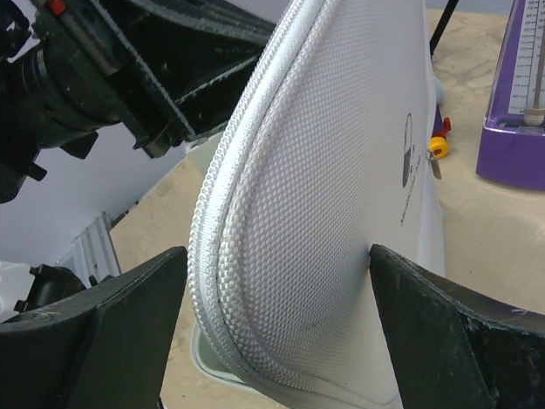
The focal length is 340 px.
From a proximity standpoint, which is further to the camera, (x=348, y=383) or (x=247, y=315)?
(x=348, y=383)

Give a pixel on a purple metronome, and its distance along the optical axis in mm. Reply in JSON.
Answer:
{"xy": [521, 101], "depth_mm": 293}

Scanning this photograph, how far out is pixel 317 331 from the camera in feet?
0.357

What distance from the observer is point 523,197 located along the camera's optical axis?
336 millimetres

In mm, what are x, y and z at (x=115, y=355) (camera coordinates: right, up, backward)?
(-39, -38, -85)

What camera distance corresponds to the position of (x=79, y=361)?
70mm

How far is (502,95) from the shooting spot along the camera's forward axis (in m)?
0.302

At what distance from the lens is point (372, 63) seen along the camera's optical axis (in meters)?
0.125

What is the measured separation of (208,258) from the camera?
0.292 ft

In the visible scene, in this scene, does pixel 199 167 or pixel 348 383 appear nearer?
pixel 348 383

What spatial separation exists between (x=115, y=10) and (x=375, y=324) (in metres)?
0.177

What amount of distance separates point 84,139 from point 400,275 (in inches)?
9.37

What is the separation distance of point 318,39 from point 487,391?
0.319 ft

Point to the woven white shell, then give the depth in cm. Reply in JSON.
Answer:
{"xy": [325, 197], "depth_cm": 10.7}

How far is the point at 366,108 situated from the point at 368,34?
2.6cm

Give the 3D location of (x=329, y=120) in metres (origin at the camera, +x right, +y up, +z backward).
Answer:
(0.018, 0.026, -0.107)

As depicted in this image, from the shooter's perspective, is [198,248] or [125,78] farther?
[125,78]

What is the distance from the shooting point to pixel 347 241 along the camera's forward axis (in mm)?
119

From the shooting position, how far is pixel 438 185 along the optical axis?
390mm
